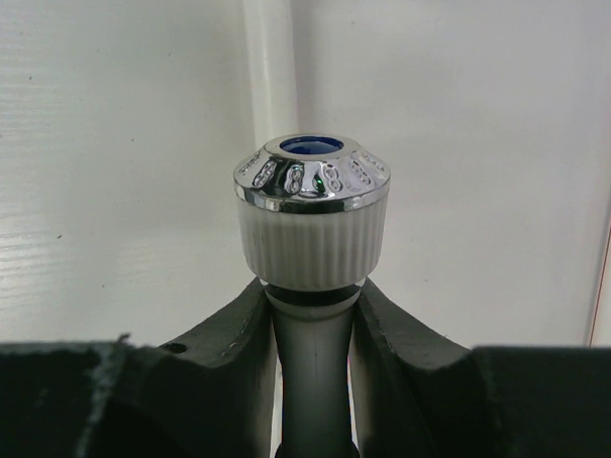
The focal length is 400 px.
* **the surface at x=362, y=109 depth estimate (centimetres):** 26.4
* **nearer item, the surface at x=272, y=298 vs the surface at x=94, y=87:** surface at x=272, y=298
* **camera proximity the surface at x=527, y=47 vs the surface at x=338, y=341:** surface at x=338, y=341
* **the surface at x=102, y=245 depth (centimetres):** 21.5
* **spatial distance the surface at x=362, y=109 to the surface at x=94, y=87 (centimetres):** 15.8
